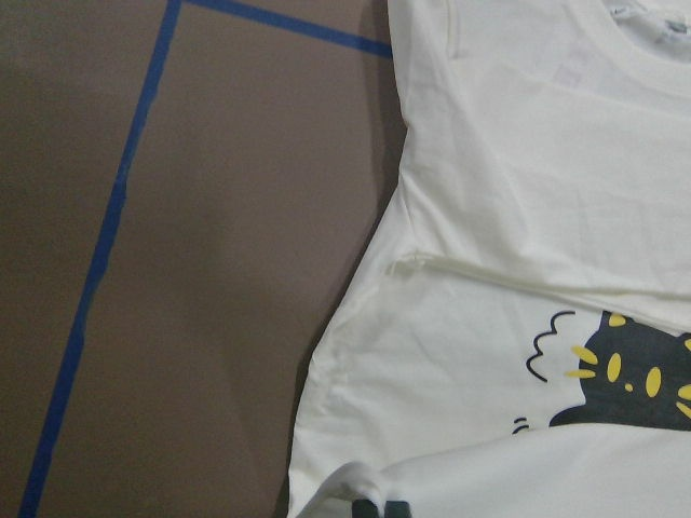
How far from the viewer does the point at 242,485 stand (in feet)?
1.01

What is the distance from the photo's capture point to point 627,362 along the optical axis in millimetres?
344

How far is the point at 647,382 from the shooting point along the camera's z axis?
1.127 ft

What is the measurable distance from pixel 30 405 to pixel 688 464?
42.1 cm

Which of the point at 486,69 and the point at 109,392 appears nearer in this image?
the point at 109,392

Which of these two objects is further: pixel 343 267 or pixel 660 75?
pixel 660 75

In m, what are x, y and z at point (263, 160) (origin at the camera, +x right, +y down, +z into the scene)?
(-0.055, -0.068, 0.337)

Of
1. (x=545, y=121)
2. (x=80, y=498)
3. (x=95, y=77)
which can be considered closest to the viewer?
(x=80, y=498)

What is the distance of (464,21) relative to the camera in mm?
366

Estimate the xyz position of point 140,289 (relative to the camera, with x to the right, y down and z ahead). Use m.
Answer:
(-0.129, 0.018, 0.317)

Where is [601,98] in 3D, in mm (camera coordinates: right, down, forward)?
(189, -121, 371)

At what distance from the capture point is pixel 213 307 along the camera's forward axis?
12.62 inches

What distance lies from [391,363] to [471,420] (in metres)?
0.07

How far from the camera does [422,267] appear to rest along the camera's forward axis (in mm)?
340

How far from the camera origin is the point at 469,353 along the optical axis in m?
0.34

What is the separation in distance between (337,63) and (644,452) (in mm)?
329

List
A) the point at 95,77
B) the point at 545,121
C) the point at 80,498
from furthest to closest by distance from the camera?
the point at 545,121
the point at 95,77
the point at 80,498

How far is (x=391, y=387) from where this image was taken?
32.7cm

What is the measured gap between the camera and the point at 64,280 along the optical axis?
31.2 centimetres

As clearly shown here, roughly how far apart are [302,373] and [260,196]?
0.391 ft

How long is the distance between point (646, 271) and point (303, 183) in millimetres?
247

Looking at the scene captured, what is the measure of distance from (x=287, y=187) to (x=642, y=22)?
11.93 inches

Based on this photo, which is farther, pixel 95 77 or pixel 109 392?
pixel 95 77
